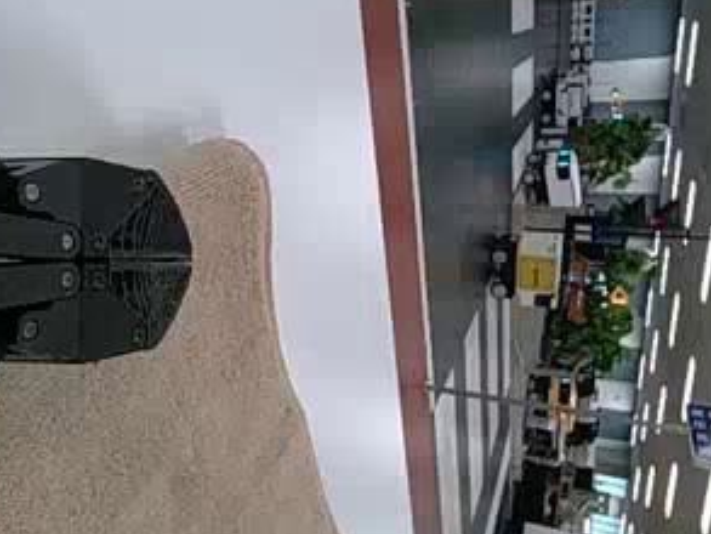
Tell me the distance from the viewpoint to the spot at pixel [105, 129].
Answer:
21.9cm
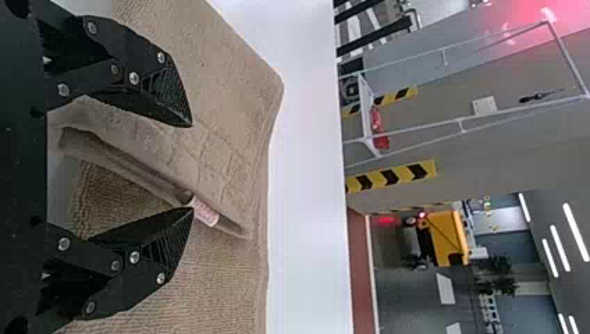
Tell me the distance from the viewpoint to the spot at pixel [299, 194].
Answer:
38.0cm
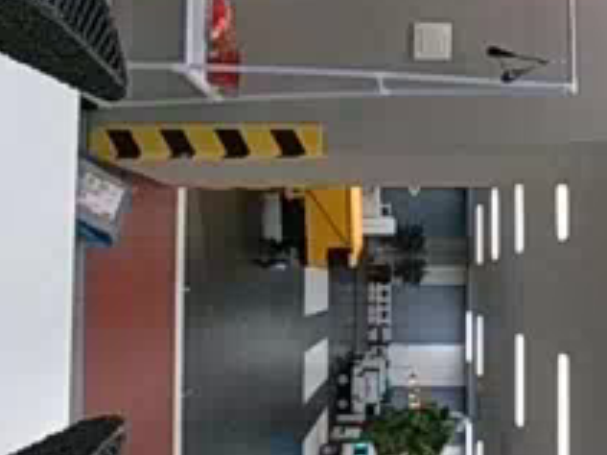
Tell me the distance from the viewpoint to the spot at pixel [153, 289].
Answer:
295.6cm
